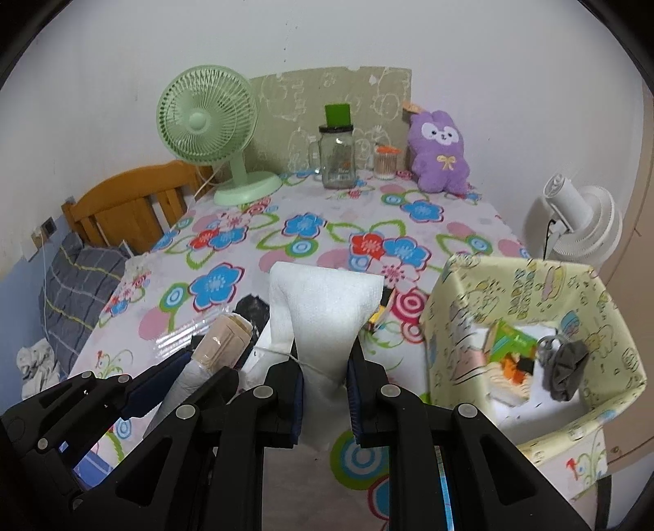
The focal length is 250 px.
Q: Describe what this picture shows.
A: A robot gripper holds a white cloth over a table with a floral cover, where a green fan, a glass jar, a purple plush toy, a white fan and an open patterned bin stand near a white wall.
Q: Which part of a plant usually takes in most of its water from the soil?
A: The roots
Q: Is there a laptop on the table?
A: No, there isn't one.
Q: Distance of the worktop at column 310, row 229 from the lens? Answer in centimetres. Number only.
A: 41.1
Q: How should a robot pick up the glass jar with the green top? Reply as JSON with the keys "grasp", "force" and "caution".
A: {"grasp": "around the sides of the glass body", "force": "gentle but firm", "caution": "keep it upright and avoid knocking it, as glass can break"}
